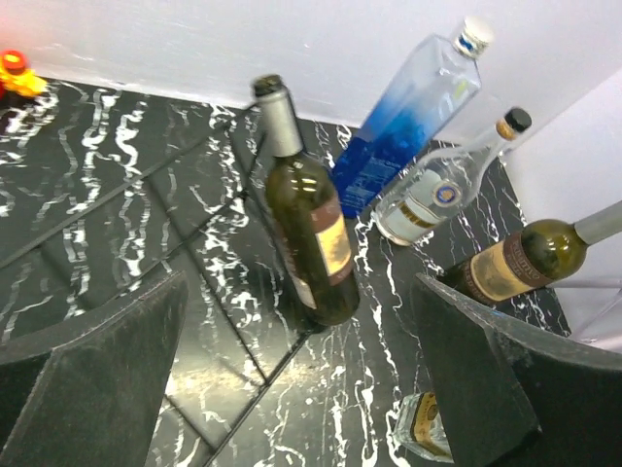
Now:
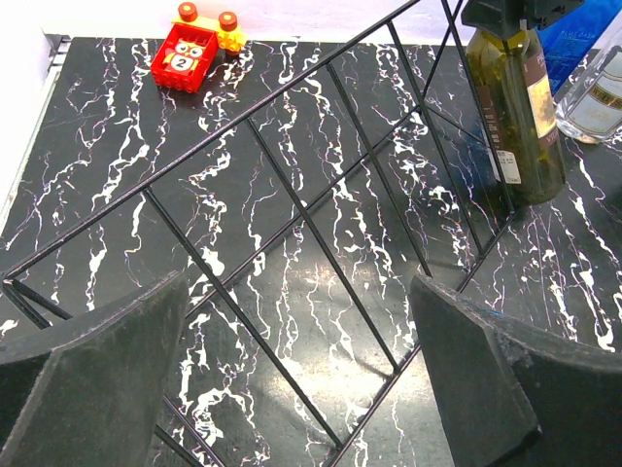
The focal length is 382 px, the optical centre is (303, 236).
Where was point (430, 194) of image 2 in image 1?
[232, 301]
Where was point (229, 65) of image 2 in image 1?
[20, 112]
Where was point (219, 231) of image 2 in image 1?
out of view
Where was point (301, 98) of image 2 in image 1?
[108, 170]
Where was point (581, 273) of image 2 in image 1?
[363, 391]
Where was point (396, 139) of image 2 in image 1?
[209, 231]
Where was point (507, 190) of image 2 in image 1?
[306, 308]
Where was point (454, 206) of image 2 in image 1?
[256, 317]
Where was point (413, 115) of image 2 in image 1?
[235, 201]
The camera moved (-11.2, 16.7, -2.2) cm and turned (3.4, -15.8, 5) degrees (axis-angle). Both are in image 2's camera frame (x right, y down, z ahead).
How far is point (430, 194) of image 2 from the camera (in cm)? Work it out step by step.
Match in image 1: (232, 301)
Lens distortion: small
Without the rotation = (232, 301) rotated by (-3.4, 15.8, -5) degrees = (345, 325)
Shift in y = 325 - 194 = 131 px
Pixels from centre = 325 - 236 = 89 px
Depth = (focal length · move down - pixels from centre · move ahead) / shift = (382 · 16.7 - 89 · (-2.2)) / 131 = (6379.4 - (-195.8)) / 131 = 6575.2 / 131 = 50.2 cm
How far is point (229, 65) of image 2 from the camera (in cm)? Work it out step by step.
Match in image 1: (20, 112)
Lens distortion: small
Without the rotation = (20, 112) rotated by (-3.4, 15.8, -5) degrees = (154, 169)
Shift in y = 169 - 65 = 104 px
Pixels from centre = 169 - 236 = -67 px
Depth = (focal length · move down - pixels from centre · move ahead) / shift = (382 · 16.7 - (-67) · (-2.2)) / 104 = (6379.4 - 147.4) / 104 = 6232 / 104 = 59.9 cm
